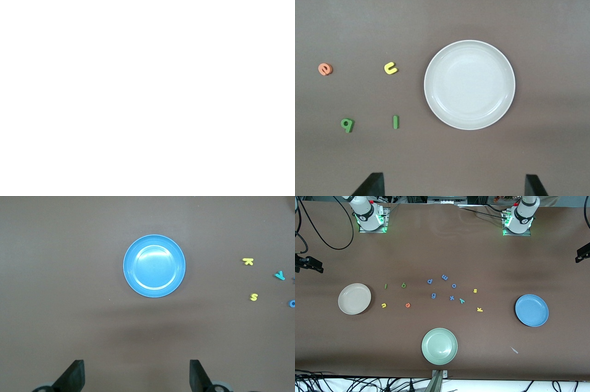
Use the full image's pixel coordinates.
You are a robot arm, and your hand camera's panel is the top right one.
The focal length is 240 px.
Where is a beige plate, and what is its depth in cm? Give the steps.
Location: (469, 84)
Opposite edges: (424, 85), (515, 85)
Size in pixels = 515 - 424 = 91 px
True size ≈ 19.8 cm
Depth = focal length * true size / size in pixels = 240 * 19.8 / 91 = 52.2 cm
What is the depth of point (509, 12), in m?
0.515
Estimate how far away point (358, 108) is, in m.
0.551
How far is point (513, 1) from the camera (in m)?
0.510
